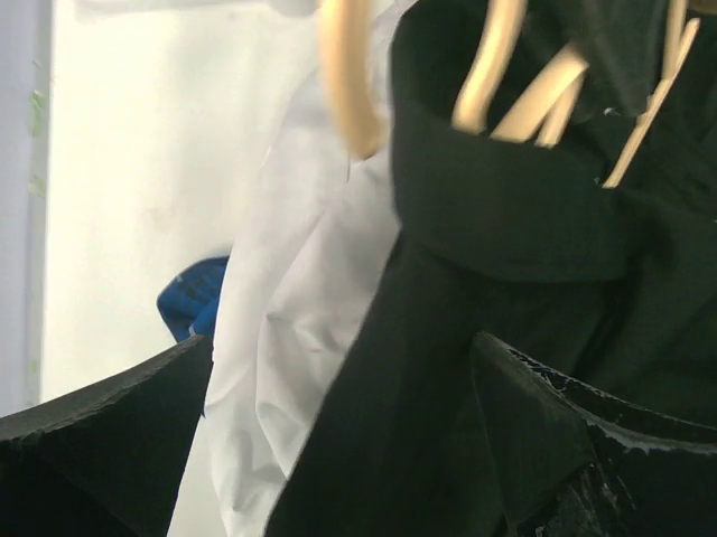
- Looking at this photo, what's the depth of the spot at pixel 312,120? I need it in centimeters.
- about 24.7 cm
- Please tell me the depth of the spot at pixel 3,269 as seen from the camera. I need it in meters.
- about 0.383 m
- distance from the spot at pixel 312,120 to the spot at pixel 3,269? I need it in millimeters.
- about 331 mm
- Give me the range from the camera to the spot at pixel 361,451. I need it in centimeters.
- about 14.2 cm
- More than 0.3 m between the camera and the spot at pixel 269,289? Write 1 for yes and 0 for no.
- 0
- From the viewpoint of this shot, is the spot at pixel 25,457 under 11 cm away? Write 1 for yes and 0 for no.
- 1
